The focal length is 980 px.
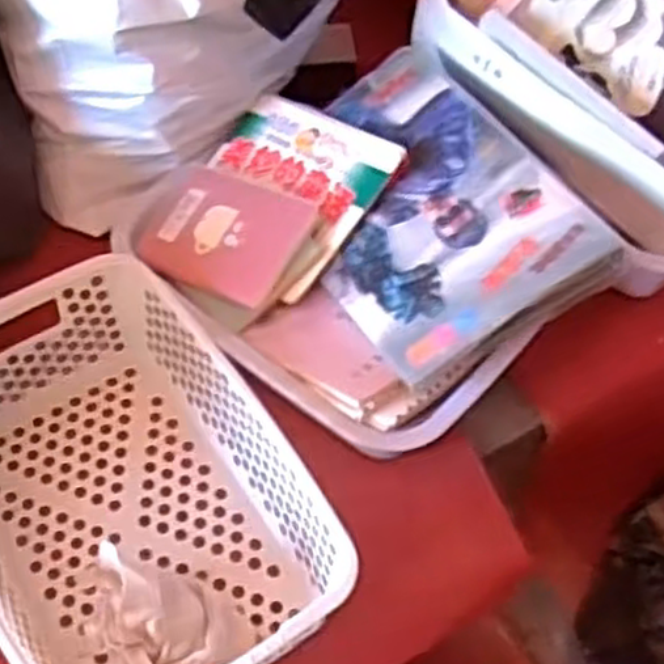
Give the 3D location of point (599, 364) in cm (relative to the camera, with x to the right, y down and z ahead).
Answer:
(20.6, 2.6, 76.9)

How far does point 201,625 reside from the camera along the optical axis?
59.8 cm

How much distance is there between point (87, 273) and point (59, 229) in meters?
0.137

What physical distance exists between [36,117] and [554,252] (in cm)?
41.0

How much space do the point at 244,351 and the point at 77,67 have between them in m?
0.245

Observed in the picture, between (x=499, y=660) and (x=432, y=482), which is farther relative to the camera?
(x=499, y=660)

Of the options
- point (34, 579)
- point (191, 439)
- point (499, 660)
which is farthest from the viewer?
point (499, 660)

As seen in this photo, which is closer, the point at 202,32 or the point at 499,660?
the point at 202,32

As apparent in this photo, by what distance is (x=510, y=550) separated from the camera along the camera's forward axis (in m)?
0.679

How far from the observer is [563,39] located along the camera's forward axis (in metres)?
0.722

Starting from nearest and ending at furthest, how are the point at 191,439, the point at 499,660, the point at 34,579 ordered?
the point at 34,579 → the point at 191,439 → the point at 499,660

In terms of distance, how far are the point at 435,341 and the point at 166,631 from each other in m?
0.250

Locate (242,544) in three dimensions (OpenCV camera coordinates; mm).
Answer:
(-60, 144, 651)

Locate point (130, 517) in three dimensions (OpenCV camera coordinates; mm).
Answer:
(-139, 128, 659)

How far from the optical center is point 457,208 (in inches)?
26.64

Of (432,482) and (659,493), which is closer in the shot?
(432,482)

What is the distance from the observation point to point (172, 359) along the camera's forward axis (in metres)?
0.707

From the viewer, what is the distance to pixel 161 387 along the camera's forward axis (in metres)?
0.717

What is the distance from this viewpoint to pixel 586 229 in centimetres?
64.0

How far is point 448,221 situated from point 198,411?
219 mm

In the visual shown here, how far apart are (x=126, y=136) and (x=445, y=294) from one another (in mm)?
273

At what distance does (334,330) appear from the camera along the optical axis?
2.176ft

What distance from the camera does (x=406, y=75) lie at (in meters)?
0.748
